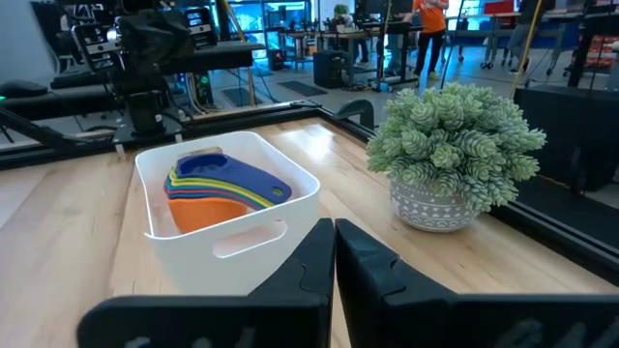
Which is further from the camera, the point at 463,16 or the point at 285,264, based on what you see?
the point at 463,16

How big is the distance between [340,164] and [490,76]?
4.257 meters

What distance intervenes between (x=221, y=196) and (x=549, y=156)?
2140mm

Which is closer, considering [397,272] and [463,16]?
[397,272]

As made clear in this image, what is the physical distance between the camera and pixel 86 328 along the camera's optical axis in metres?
0.035

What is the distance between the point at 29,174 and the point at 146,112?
216 mm

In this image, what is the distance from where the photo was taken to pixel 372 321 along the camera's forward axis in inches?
2.57

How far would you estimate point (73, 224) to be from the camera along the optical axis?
1.254ft

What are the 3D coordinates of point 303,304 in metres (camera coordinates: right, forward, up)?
(-0.001, 0.035, -0.014)

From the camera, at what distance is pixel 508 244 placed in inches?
12.25

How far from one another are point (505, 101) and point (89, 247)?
0.455 m

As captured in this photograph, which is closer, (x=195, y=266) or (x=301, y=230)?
(x=195, y=266)

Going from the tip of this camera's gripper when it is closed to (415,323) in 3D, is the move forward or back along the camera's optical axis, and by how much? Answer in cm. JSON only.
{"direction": "back", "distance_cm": 6.3}

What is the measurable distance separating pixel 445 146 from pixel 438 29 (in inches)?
163.20

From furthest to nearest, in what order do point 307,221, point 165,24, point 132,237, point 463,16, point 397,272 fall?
point 463,16 > point 165,24 > point 132,237 > point 307,221 > point 397,272

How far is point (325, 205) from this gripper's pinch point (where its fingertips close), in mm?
287

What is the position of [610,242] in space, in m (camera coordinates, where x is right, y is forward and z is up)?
(0.275, 0.282, -0.060)

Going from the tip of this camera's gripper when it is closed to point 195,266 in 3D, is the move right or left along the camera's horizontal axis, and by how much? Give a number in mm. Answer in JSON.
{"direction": "left", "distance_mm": 95}

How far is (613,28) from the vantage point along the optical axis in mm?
2135

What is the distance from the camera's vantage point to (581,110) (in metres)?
1.648

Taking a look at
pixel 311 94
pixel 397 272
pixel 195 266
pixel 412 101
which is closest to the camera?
pixel 397 272

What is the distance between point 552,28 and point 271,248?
4.990 metres

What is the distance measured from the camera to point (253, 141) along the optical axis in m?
0.403

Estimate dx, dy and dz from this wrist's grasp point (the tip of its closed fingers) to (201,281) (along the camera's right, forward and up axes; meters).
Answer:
(-0.094, 0.135, -0.065)

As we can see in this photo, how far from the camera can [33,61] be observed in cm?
334.7

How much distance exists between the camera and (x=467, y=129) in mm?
285

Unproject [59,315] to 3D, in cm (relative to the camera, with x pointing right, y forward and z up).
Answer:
(-20.6, 25.8, -11.6)
